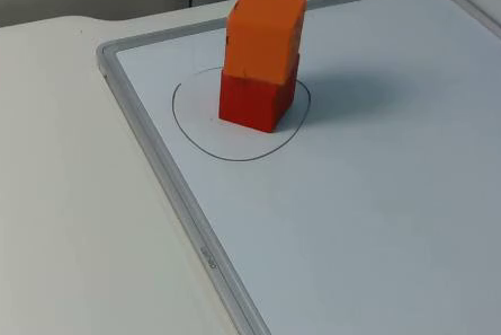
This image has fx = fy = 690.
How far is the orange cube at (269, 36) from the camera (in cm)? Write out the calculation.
Physical span ≈ 5.6 cm
Edge pixels: (226, 29), (299, 41)
Span in pixels = √((299 - 226)² + (41 - 29)²) = 74 px
Depth = focal length × physical span / span in pixels = 690 × 5.6 / 74 = 52.2 cm
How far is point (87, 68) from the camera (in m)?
0.678
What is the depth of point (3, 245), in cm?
52.6
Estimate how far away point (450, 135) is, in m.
0.589
